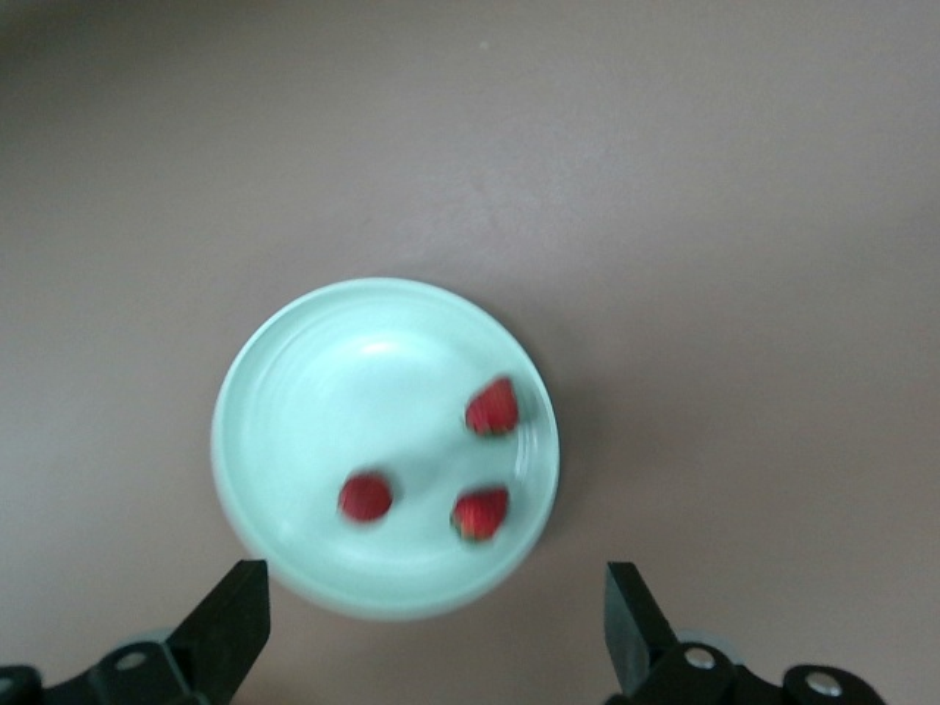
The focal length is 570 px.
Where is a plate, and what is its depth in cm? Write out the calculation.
Location: (322, 397)
Edges: (263, 325), (510, 573)
Span in pixels = sqrt((510 - 263)^2 + (573 - 325)^2) = 350 px
Physical span: about 20.0 cm
Depth = focal length * physical span / span in pixels = 570 * 20.0 / 350 = 32.6 cm
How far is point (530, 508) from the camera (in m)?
0.331
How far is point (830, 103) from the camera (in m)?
0.308
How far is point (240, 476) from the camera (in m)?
0.338
